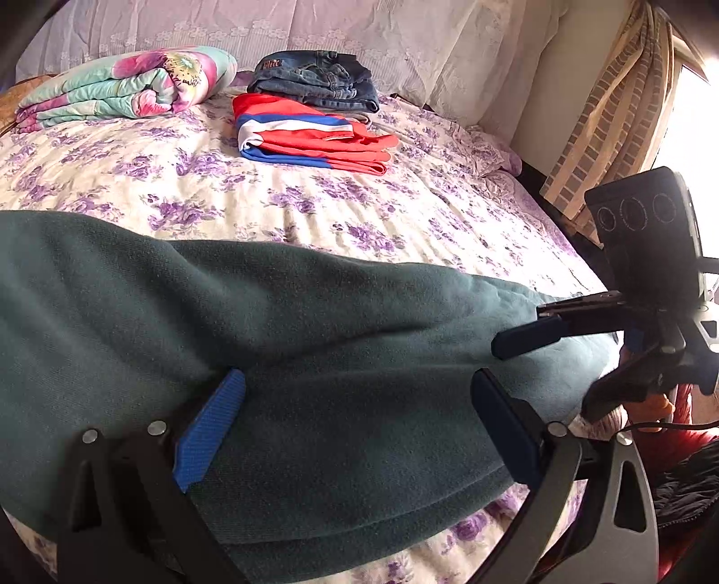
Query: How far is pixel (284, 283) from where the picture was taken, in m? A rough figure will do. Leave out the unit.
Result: 0.12
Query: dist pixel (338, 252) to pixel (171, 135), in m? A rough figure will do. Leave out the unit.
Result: 0.25
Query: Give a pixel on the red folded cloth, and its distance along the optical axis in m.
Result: (314, 134), 0.33 m
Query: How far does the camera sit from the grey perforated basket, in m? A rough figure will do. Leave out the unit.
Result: Not in frame.
